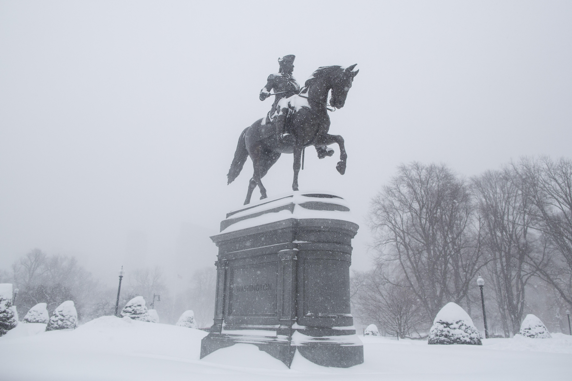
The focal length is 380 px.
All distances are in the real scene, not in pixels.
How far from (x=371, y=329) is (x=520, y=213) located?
510 inches

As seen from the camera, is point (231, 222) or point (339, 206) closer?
point (339, 206)

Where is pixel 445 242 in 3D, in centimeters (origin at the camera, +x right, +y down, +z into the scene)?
(1024, 336, 2455)

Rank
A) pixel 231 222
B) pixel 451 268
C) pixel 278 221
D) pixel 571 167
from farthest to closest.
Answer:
pixel 451 268, pixel 571 167, pixel 231 222, pixel 278 221

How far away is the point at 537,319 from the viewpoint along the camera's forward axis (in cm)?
1623

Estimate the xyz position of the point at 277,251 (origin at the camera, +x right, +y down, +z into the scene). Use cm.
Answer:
(-14, 101, 632)

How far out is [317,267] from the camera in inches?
237

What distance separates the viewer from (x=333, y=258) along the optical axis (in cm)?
611

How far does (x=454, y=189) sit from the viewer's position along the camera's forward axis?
84.3 feet

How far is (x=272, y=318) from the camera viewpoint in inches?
241

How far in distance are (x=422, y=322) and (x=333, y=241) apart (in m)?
23.8

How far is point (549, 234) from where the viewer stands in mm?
22984

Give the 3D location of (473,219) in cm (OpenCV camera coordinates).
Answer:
(1405, 220, 2853)

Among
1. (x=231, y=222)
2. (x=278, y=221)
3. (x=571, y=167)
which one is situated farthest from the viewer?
(x=571, y=167)

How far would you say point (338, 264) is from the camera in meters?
6.17

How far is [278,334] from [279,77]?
513 centimetres

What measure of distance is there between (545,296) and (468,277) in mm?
19851

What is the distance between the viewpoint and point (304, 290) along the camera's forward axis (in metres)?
5.92

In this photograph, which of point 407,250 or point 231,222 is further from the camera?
point 407,250

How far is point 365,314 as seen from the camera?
32.5 m

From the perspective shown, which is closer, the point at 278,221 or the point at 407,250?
the point at 278,221

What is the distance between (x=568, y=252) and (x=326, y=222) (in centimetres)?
2287

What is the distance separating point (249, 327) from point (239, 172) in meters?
3.83
